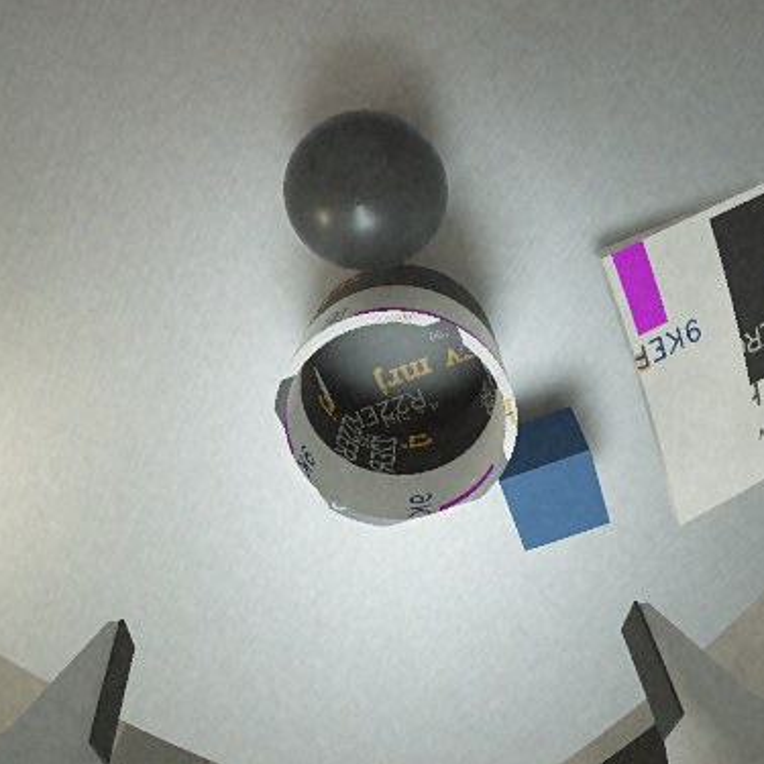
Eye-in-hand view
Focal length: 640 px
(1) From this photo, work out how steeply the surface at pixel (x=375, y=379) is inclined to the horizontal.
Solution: 0 deg.
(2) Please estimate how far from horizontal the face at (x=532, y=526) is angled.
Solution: 0 deg.
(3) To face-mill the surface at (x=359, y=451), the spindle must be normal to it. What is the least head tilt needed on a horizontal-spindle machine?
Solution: 1 deg.
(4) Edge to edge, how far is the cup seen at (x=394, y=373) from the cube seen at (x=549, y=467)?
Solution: 14 mm.
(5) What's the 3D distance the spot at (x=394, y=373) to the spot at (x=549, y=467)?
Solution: 75 mm.
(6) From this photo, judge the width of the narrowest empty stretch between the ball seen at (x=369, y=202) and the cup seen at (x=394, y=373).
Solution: 5 mm.
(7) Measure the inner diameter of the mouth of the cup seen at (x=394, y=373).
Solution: 74 mm.
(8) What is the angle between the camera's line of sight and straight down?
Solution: 24 deg.
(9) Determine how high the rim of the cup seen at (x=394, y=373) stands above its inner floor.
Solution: 61 mm.
